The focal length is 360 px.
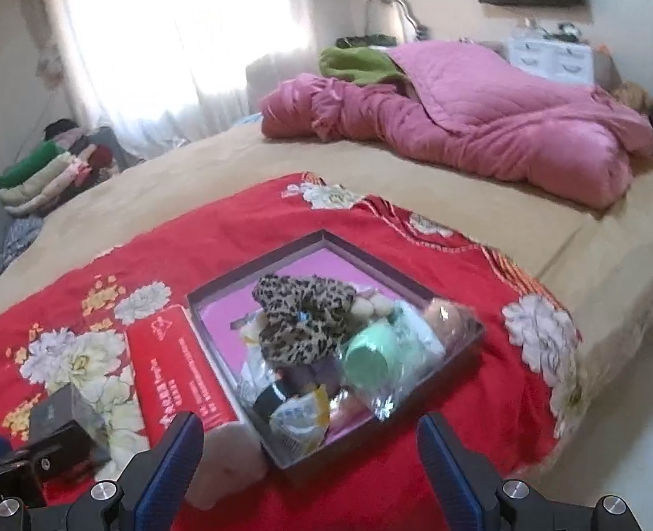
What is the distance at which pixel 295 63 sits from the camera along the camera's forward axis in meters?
2.884

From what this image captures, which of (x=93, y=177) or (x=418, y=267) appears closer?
(x=418, y=267)

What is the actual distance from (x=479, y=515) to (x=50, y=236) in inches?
59.68

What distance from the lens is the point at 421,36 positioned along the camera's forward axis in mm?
2497

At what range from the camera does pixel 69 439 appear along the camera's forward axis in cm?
12.7

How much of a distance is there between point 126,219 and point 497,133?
0.977 m

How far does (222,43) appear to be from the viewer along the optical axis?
2.490 metres

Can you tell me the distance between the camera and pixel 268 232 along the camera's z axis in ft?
2.043

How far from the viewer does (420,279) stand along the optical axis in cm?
43.5

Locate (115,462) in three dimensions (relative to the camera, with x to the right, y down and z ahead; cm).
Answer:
(-22.4, 19.9, 29.4)

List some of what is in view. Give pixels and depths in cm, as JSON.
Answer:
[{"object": "mint-green cup", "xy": [368, 359], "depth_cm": 27.5}, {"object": "shallow tray", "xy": [227, 294], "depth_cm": 48.5}]

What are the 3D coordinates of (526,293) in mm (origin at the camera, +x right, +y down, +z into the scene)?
(235, 25, 380)

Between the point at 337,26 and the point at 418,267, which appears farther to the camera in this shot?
the point at 337,26

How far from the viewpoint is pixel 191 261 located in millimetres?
615

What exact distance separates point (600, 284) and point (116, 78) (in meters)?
3.002

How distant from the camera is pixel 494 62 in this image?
36.01 inches

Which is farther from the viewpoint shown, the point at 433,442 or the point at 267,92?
the point at 267,92

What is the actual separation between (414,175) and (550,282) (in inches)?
17.42
